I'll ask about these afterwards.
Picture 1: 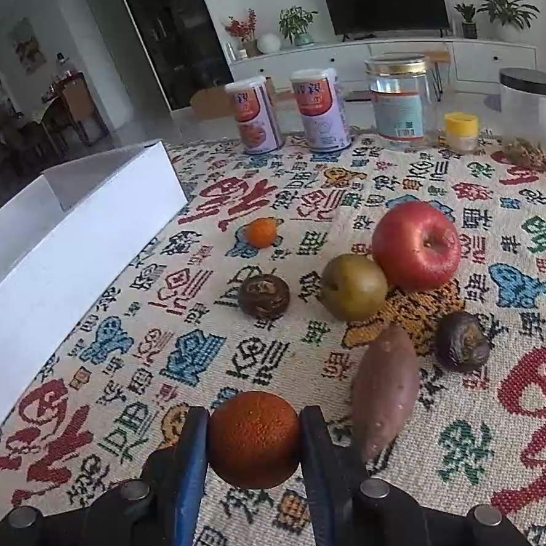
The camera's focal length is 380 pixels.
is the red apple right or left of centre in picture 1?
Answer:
Right
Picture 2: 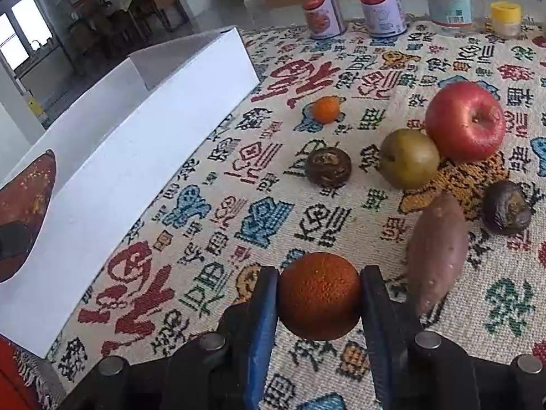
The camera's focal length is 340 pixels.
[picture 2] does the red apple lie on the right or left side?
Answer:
Right
